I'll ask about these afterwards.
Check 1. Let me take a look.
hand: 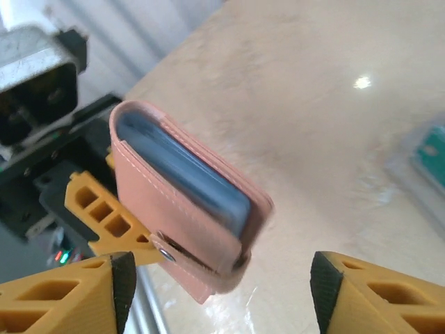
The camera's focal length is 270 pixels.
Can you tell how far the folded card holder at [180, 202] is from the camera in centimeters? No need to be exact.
9
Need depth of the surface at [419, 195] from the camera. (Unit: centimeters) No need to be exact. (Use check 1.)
28
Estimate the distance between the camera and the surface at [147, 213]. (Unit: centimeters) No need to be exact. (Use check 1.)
13
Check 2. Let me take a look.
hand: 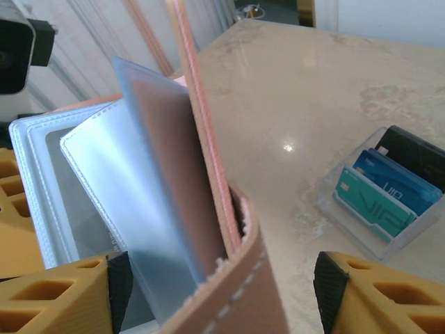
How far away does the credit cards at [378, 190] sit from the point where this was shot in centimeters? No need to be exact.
30
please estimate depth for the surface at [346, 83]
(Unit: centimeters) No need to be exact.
49
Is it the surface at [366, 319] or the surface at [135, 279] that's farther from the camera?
surface at [135, 279]
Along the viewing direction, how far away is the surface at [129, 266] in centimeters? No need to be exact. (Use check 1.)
9
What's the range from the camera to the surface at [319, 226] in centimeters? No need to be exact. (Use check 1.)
32
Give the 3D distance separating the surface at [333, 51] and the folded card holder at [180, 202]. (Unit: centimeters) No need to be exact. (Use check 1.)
42
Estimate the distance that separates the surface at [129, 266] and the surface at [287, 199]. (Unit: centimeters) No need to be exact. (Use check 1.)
28
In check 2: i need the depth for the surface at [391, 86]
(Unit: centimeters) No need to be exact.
46
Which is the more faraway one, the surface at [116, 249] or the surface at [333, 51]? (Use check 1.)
surface at [333, 51]
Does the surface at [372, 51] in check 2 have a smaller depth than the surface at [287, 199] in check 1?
No
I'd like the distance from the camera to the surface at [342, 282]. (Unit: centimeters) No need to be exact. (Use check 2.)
8
